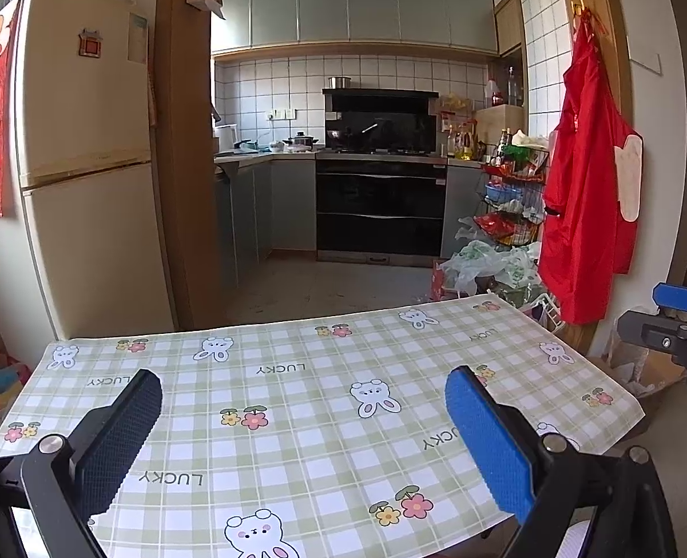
Input: Find out if the cream fridge at (86, 157) is farther than 10 in from the camera
Yes or no?
Output: Yes
Input: Find out if the table at (281, 438) is farther than 30 in from the camera
Yes or no?
Output: No
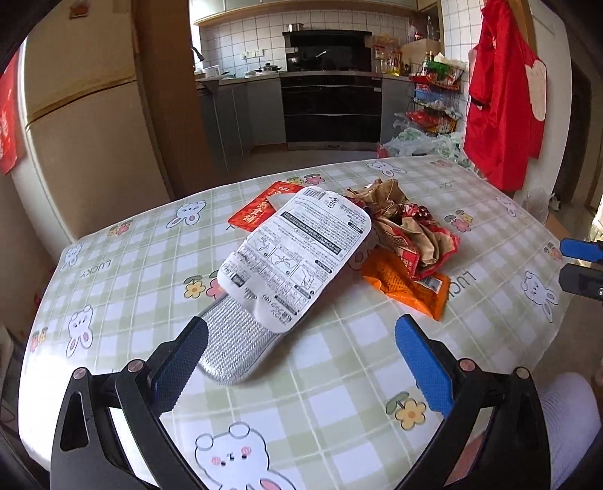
Input: Find out if the flat red packet at (251, 215) is farther than 5 in from the camera
Yes or no?
Output: Yes
Input: Find out if the table at (150, 271) is farther than 8 in from the camera
Yes or no?
Output: Yes
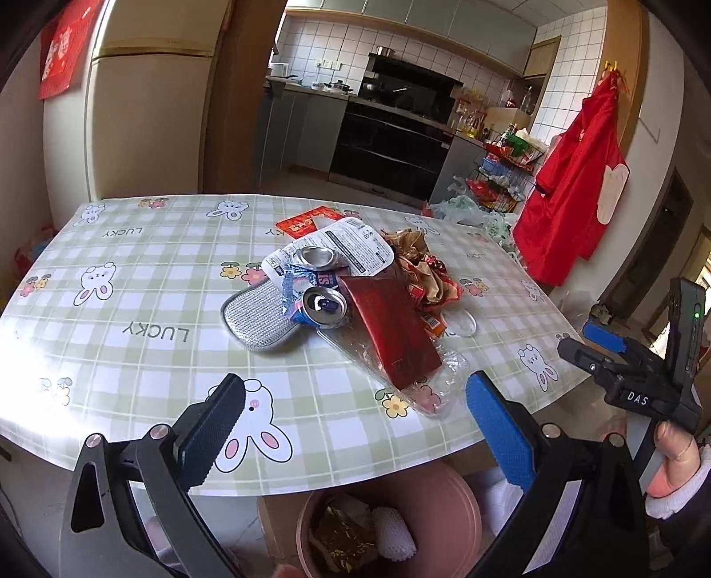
Input: Find out if the spot at (199, 254) is farther than 20 in from the camera
Yes or no?
Output: No
Input: Find out if the pink bin at (444, 497) is farther than 10 in from the camera
Yes or no?
Output: Yes
